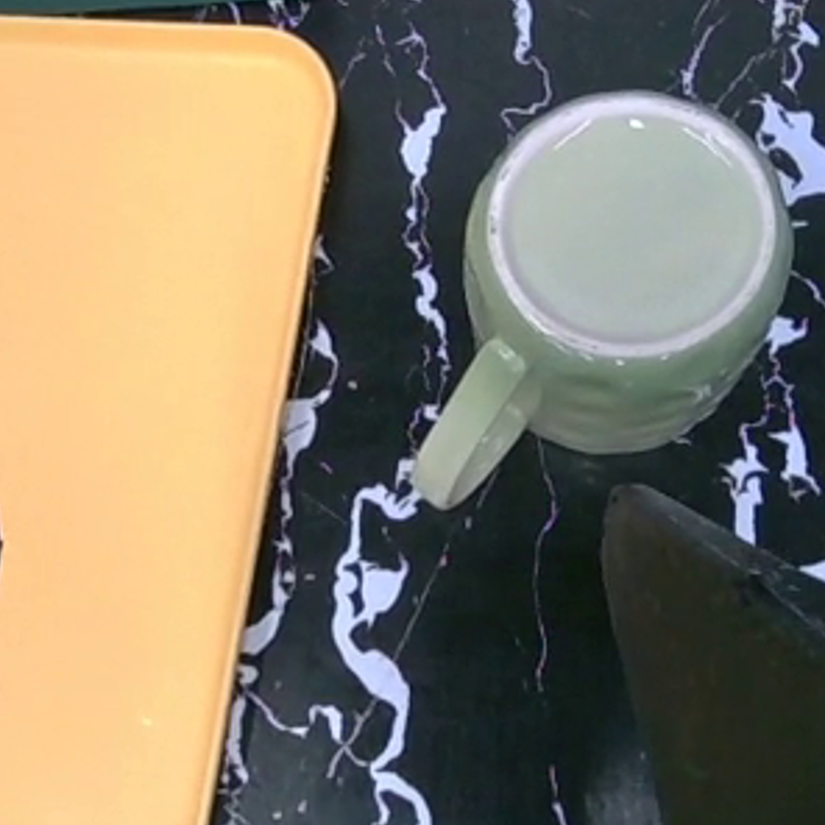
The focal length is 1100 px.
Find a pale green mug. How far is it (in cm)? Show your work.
Location: (628, 241)
Opposite edges: (467, 282), (758, 346)
Size in the image = √((758 - 467)² + (346 - 282)²) = 298 px
True size ≈ 7.4 cm
Distance = focal length × true size / size in the image = 1100 × 7.4 / 298 = 27.3 cm
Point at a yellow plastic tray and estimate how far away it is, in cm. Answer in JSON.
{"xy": [29, 268], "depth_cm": 40.3}
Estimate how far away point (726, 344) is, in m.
0.268
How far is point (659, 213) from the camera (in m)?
0.274
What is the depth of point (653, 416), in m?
0.299
